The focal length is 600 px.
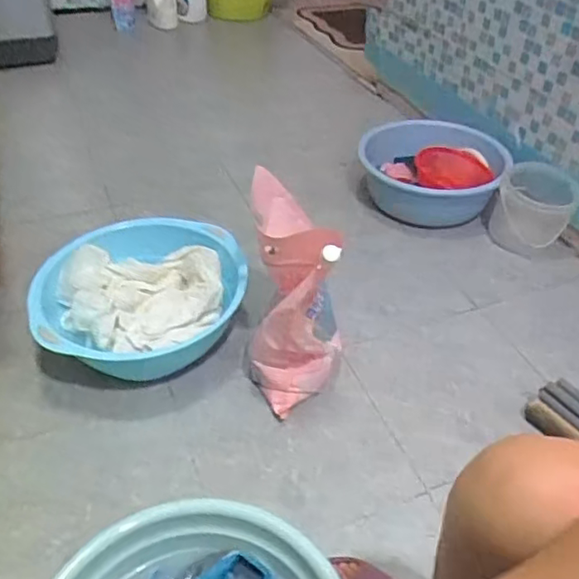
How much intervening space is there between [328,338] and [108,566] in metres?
0.496

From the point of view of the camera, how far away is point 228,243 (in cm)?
110.4

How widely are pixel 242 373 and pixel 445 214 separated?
629mm

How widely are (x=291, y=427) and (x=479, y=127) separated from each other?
963 mm

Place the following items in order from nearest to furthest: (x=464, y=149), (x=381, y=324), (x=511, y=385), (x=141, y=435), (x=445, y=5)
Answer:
1. (x=141, y=435)
2. (x=511, y=385)
3. (x=381, y=324)
4. (x=464, y=149)
5. (x=445, y=5)

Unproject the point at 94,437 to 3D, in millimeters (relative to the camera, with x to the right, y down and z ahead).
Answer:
(-301, 229, 923)

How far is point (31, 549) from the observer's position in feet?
2.612

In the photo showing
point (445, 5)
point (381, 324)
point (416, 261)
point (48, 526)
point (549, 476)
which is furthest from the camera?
point (445, 5)

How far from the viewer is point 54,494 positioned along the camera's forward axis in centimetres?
85.6

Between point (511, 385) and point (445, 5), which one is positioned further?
point (445, 5)

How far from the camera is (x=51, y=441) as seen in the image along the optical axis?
920 millimetres

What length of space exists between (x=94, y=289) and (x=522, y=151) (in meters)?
1.019

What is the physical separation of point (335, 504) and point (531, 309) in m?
0.601

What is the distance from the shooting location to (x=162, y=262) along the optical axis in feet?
3.663

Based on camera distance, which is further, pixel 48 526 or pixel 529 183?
pixel 529 183

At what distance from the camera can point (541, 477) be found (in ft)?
1.148

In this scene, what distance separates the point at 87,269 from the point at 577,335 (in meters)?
0.915

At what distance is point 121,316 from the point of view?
102.9 cm

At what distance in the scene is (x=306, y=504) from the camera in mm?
841

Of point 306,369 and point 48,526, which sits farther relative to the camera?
point 306,369

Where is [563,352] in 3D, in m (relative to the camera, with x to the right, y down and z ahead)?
(0.502, 0.115, 1.090)

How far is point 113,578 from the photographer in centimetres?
65.9

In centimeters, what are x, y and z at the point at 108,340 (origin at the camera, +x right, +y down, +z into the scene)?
(-30.1, 8.4, 99.1)
